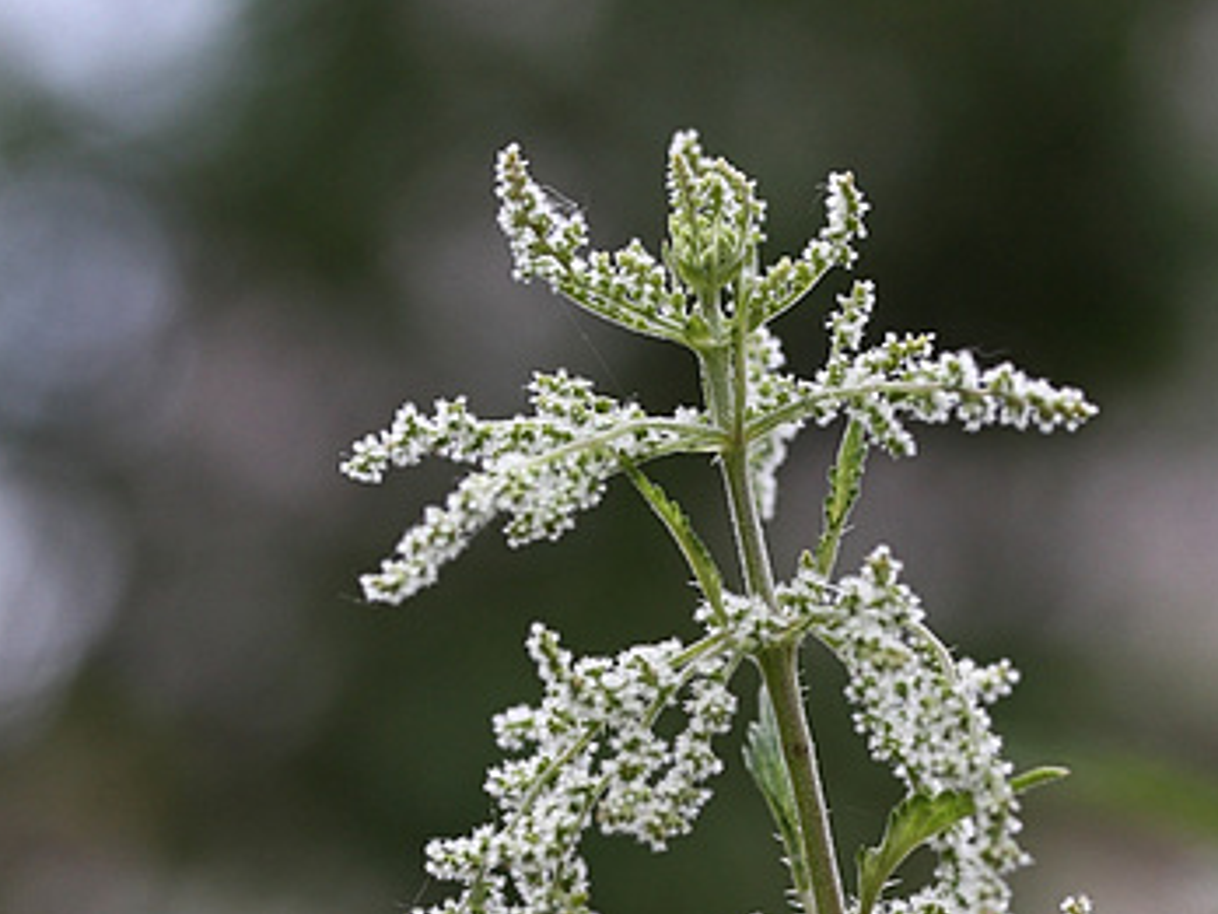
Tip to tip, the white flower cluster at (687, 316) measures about 6.5 centimetres.
